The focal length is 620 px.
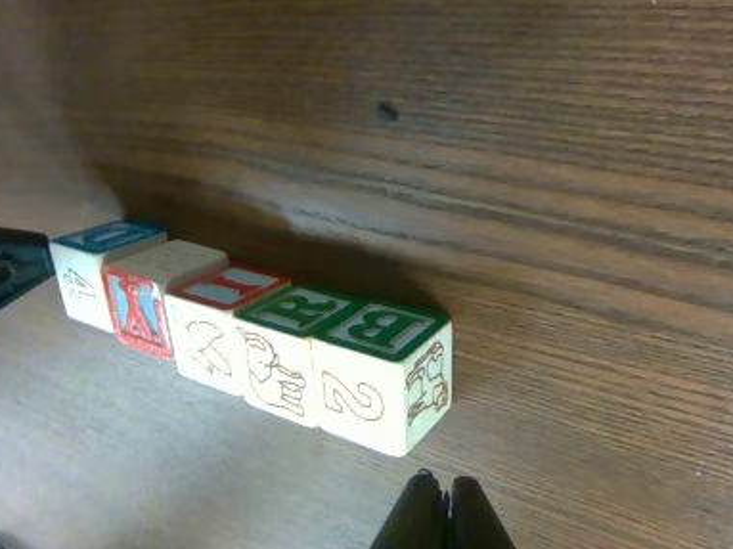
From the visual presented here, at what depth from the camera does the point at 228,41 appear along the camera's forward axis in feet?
0.64

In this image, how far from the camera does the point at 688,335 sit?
0.14m

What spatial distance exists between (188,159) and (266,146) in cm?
3.8

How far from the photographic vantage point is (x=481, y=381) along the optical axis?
0.18m

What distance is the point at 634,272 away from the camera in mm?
142

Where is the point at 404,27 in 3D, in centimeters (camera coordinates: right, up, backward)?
(1.0, 6.3, -15.8)

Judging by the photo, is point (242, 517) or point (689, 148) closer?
point (689, 148)

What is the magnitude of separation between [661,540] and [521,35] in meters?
0.14

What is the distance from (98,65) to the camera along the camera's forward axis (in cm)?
23.6

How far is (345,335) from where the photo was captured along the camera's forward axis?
172mm

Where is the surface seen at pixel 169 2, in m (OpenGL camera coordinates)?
(-0.061, 0.086, -0.204)

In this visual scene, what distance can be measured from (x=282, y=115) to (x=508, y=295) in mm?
87

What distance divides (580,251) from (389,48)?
0.236 feet

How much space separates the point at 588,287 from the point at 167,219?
0.527 feet

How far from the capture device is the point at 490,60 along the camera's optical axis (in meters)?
0.15

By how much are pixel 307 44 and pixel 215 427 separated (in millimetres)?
169

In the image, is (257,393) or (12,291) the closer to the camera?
(257,393)

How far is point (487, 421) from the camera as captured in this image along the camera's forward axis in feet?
0.61

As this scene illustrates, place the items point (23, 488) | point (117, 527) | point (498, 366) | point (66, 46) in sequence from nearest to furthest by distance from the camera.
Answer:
point (498, 366), point (66, 46), point (117, 527), point (23, 488)

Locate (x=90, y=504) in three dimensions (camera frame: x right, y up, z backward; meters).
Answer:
(-0.160, -0.135, -0.382)

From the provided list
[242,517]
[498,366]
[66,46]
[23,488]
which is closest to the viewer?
[498,366]

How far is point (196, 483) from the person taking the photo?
0.990 ft
